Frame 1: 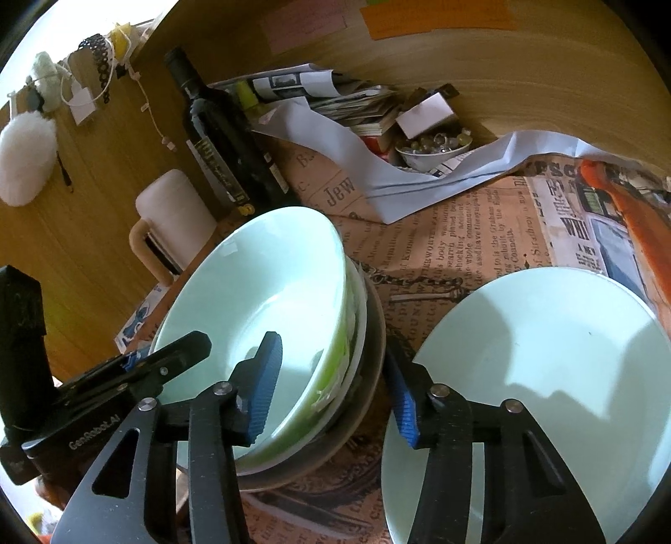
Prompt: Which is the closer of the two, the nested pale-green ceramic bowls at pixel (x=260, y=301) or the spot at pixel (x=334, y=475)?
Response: spot at pixel (x=334, y=475)

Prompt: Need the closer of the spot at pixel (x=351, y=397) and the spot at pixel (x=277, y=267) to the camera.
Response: spot at pixel (x=351, y=397)

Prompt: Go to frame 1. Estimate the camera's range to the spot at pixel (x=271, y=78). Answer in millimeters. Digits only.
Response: 246

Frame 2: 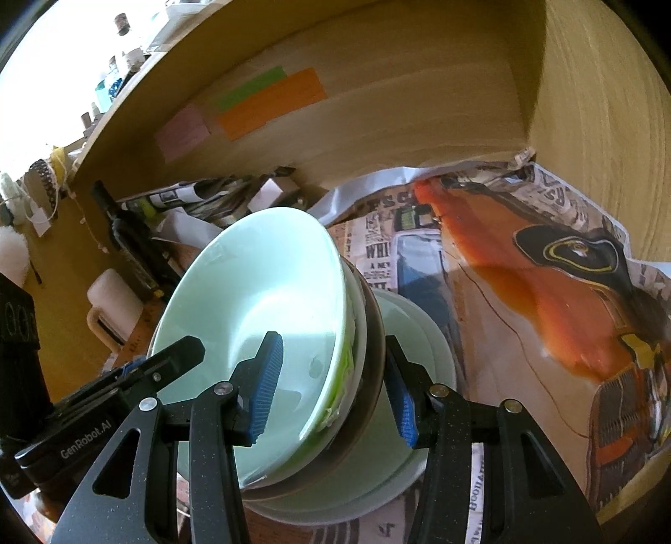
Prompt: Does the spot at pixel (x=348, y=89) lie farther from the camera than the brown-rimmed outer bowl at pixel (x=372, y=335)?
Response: Yep

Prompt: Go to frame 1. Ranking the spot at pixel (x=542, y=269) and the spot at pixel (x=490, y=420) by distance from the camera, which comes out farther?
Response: spot at pixel (x=542, y=269)

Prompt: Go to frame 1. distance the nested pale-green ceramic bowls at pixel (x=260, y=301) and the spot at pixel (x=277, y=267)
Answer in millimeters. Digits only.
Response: 29

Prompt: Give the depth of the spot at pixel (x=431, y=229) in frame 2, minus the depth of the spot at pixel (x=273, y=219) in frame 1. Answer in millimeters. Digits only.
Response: 156

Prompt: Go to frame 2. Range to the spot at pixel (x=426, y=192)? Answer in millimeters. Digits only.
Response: 392

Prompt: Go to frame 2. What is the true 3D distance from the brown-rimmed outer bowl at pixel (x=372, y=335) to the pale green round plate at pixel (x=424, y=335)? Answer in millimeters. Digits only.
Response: 77

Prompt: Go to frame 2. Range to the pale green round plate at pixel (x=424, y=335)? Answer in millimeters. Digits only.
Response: 163

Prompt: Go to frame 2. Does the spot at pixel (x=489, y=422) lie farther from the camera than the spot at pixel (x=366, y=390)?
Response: Nope

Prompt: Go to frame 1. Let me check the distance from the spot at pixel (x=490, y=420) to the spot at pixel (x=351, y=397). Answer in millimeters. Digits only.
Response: 53

